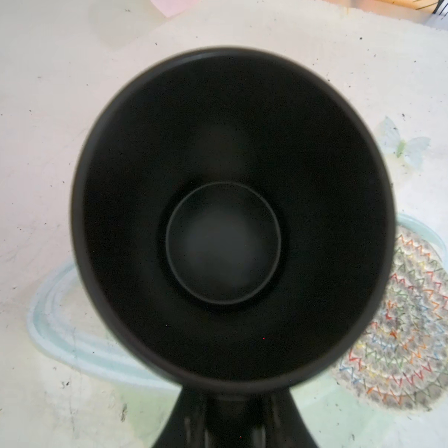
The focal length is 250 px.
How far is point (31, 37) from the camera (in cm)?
19.9
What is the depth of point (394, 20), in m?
0.236
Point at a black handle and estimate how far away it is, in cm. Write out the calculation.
Location: (210, 420)
Opposite edges: (169, 417), (301, 417)
Size in the image = 301 - 169 = 132 px
Actual size ~ 3.1 cm
Distance = focal length * actual size / size in the image = 250 * 3.1 / 132 = 5.9 cm
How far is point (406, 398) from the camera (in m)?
0.147
